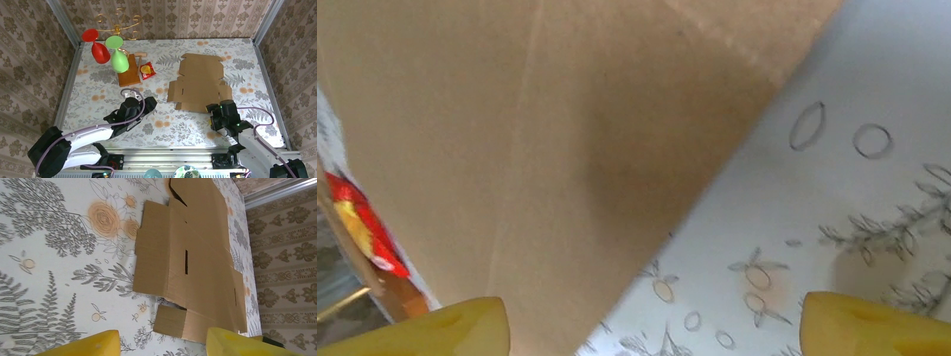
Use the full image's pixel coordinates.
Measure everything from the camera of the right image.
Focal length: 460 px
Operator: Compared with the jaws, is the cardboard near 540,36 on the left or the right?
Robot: left
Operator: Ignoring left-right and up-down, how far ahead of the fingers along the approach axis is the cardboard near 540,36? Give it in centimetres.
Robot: about 4.8 cm
